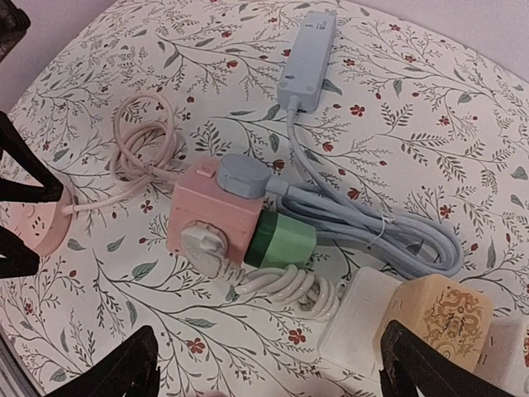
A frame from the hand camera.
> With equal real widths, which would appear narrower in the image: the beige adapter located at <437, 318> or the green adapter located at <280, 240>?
the green adapter
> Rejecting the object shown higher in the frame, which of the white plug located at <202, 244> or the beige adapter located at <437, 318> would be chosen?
the beige adapter
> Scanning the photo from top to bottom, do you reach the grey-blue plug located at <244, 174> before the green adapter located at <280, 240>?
yes
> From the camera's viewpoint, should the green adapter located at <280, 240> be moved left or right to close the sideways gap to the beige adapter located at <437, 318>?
right
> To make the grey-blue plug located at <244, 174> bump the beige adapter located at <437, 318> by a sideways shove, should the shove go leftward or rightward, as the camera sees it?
rightward
